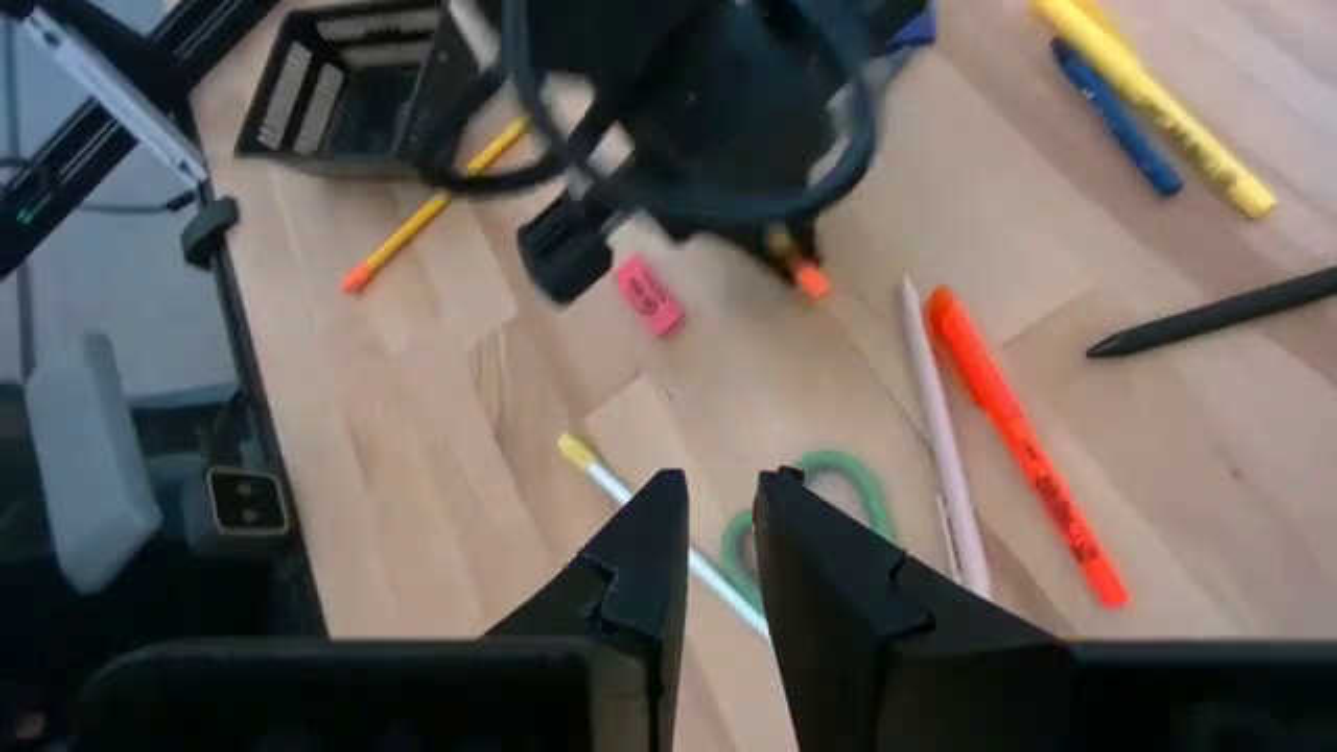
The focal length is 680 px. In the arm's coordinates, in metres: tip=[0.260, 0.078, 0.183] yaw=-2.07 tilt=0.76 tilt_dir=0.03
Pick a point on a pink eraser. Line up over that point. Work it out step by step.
Pink eraser: pixel (648, 295)
Where the gripper would land: (894, 544)
Gap right in the image: about -0.110 m
Gap up in the image: about 0.126 m
Image right, in the arm's axes = (cos(yaw), sin(yaw)) = (cos(-2.07), sin(-2.07)) = (-0.479, -0.878)
Image up, in the arm's axes = (-sin(yaw), cos(yaw)) = (0.878, -0.479)
Move = gap right * image right + gap up * image up = -0.110 * (-0.479, -0.878) + 0.126 * (0.878, -0.479) = (0.163, 0.036) m
New position = tip + move = (0.260, 0.078) + (0.163, 0.036) = (0.423, 0.114) m
Distance to move = sqrt(0.163^2 + 0.036^2) = 0.167 m
Lined up to begin with (within 0.02 m)? 0.167 >= 0.02, so no
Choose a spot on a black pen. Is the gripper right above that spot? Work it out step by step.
Black pen: pixel (1283, 295)
Where the gripper would land: (894, 544)
Gap right in the image: about 0.142 m
Gap up in the image: about 0.086 m
Image right, in the arm's axes = (cos(yaw), sin(yaw)) = (cos(-2.07), sin(-2.07)) = (-0.479, -0.878)
Image up, in the arm's axes = (-sin(yaw), cos(yaw)) = (0.878, -0.479)
Move = gap right * image right + gap up * image up = 0.142 * (-0.479, -0.878) + 0.086 * (0.878, -0.479) = (0.007, -0.166) m
New position = tip + move = (0.260, 0.078) + (0.007, -0.166) = (0.267, -0.088) m
Distance to move = sqrt(0.007^2 + (-0.166)^2) = 0.166 m
Lined up (within 0.02 m)? 0.166 >= 0.02, so no
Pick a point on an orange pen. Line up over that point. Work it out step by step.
Orange pen: pixel (949, 322)
Where the gripper would land: (894, 544)
Gap right in the image: about 0.030 m
Gap up in the image: about 0.091 m
Image right, in the arm's axes = (cos(yaw), sin(yaw)) = (cos(-2.07), sin(-2.07)) = (-0.479, -0.878)
Image up, in the arm's axes = (-sin(yaw), cos(yaw)) = (0.878, -0.479)
Move = gap right * image right + gap up * image up = 0.030 * (-0.479, -0.878) + 0.091 * (0.878, -0.479) = (0.066, -0.070) m
New position = tip + move = (0.260, 0.078) + (0.066, -0.070) = (0.326, 0.008) m
Distance to move = sqrt(0.066^2 + (-0.070)^2) = 0.096 m
Lined up to begin with (within 0.02 m)? 0.096 >= 0.02, so no
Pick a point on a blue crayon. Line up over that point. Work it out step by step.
Blue crayon: pixel (1158, 174)
Where the gripper would land: (894, 544)
Gap right in the image: about 0.114 m
Gap up in the image: about 0.142 m
Image right, in the arm's axes = (cos(yaw), sin(yaw)) = (cos(-2.07), sin(-2.07)) = (-0.479, -0.878)
Image up, in the arm's axes = (-sin(yaw), cos(yaw)) = (0.878, -0.479)
Move = gap right * image right + gap up * image up = 0.114 * (-0.479, -0.878) + 0.142 * (0.878, -0.479) = (0.070, -0.168) m
New position = tip + move = (0.260, 0.078) + (0.070, -0.168) = (0.330, -0.090) m
Distance to move = sqrt(0.070^2 + (-0.168)^2) = 0.182 m
Lined up to begin with (within 0.02 m)? 0.182 >= 0.02, so no
